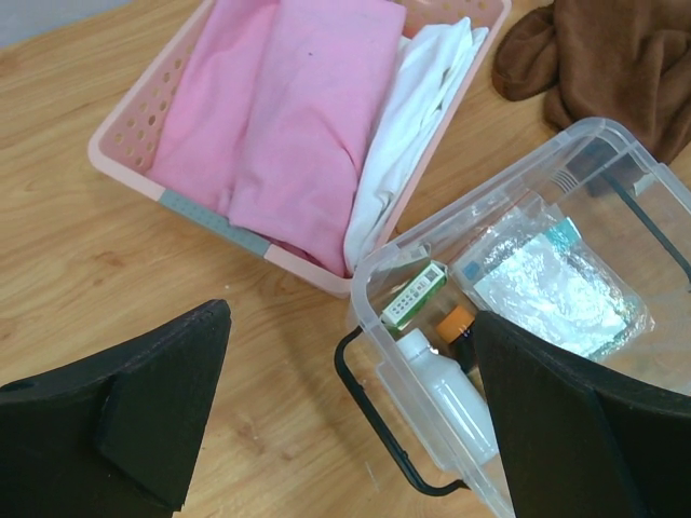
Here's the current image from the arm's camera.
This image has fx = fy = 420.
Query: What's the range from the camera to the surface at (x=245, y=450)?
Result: Approximately 0.312 metres.
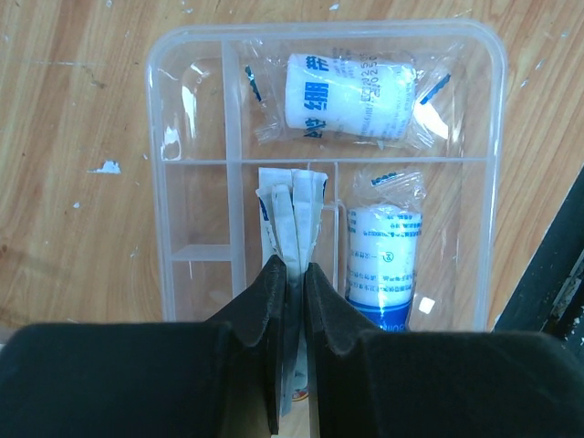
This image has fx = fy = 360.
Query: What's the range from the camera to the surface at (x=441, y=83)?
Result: Approximately 0.180 metres.
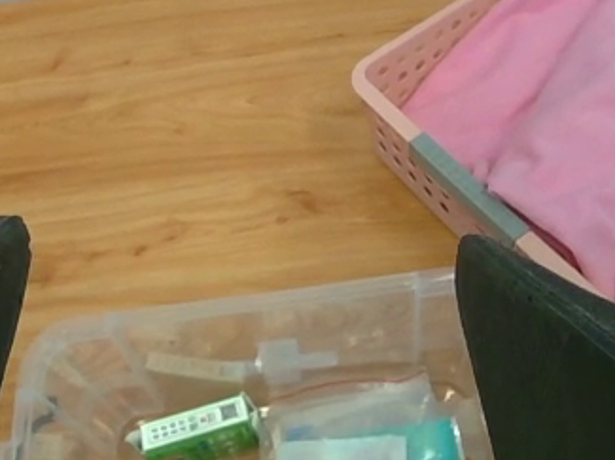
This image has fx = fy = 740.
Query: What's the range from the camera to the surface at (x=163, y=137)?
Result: Approximately 0.533 metres.
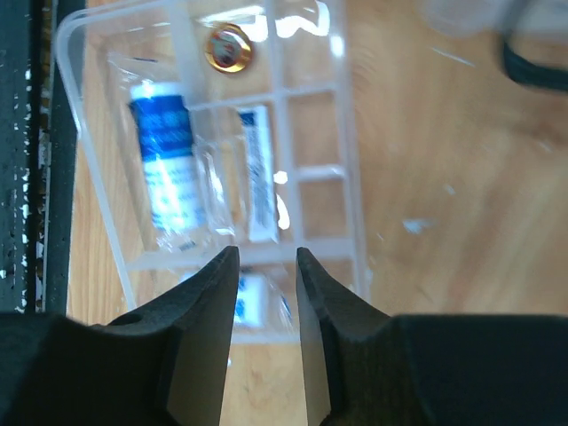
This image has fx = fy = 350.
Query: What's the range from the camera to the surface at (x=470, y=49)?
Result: Approximately 0.175 metres.
